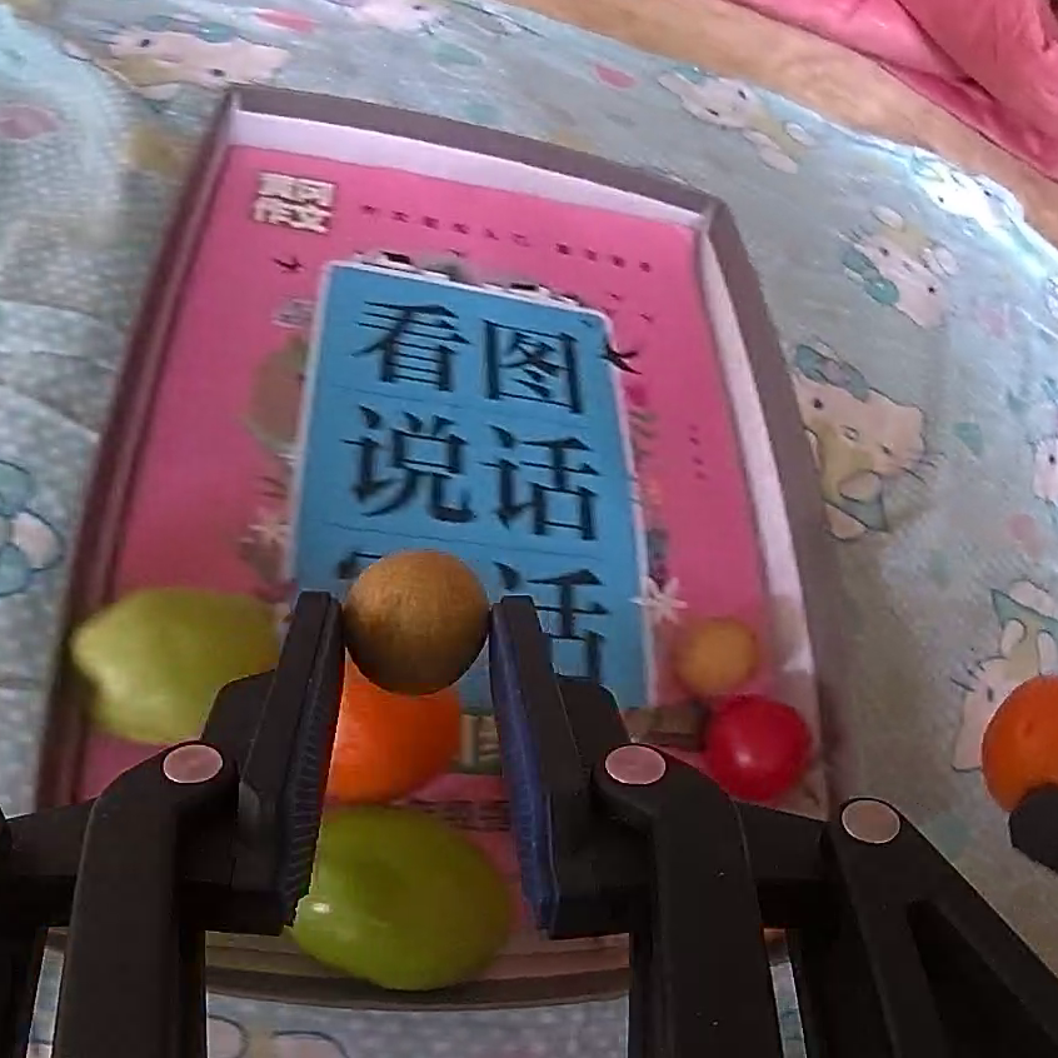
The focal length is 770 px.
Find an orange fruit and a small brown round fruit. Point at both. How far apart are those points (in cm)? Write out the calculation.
Orange fruit: at (1053, 733), depth: about 13.0 cm
Small brown round fruit: at (414, 614), depth: about 11.5 cm
Offset across the image: about 16.3 cm
Depth offset = 13.0 - 11.5 = 1.5 cm
Straight-line distance = sqrt(offset across the image^2 + depth offset^2) = sqrt(16.3^2 + 1.5^2) = 16.4 cm
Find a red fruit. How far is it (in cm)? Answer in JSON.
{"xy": [754, 744], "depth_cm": 19.1}
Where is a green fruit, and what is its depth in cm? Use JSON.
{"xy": [408, 908], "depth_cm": 13.7}
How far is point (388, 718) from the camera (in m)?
0.161
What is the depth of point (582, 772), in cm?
7.9
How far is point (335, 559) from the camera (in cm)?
21.8
